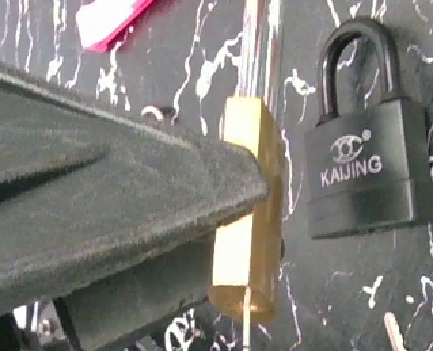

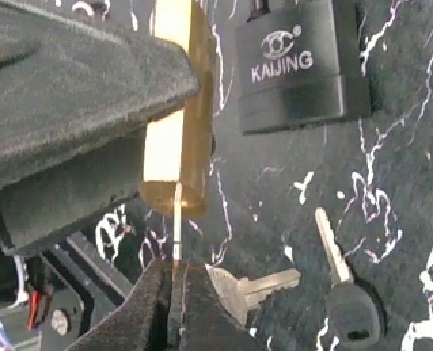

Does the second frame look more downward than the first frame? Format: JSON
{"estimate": "yes"}
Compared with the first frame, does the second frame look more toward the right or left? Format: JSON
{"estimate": "right"}
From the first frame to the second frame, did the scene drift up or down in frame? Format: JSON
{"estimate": "up"}
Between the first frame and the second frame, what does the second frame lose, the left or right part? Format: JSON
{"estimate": "left"}
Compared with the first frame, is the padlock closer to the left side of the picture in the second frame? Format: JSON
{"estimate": "yes"}
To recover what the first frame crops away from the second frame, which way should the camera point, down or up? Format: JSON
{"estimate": "down"}
